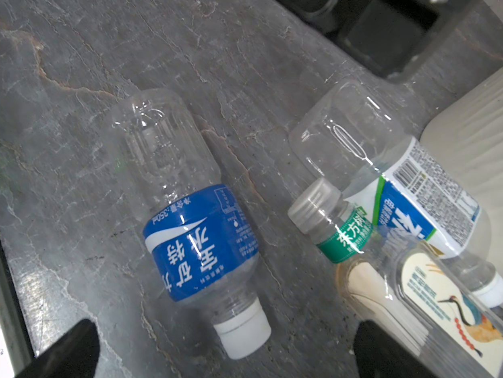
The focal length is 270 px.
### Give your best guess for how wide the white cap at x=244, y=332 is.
29 mm

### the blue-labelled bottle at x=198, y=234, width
59 mm

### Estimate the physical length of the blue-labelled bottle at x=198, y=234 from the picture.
160 mm

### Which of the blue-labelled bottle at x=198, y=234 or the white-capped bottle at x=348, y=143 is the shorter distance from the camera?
the blue-labelled bottle

